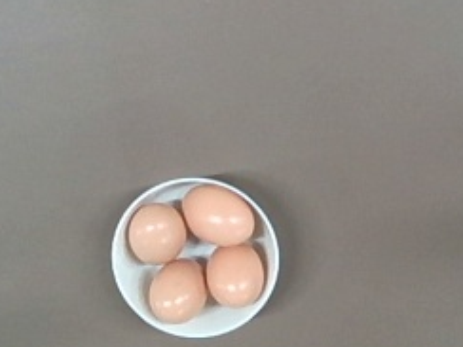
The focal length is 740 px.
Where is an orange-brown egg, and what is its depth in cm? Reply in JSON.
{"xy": [177, 298], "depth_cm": 50.6}
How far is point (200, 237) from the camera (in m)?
0.517
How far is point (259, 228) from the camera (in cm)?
53.4
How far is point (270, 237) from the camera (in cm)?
52.1
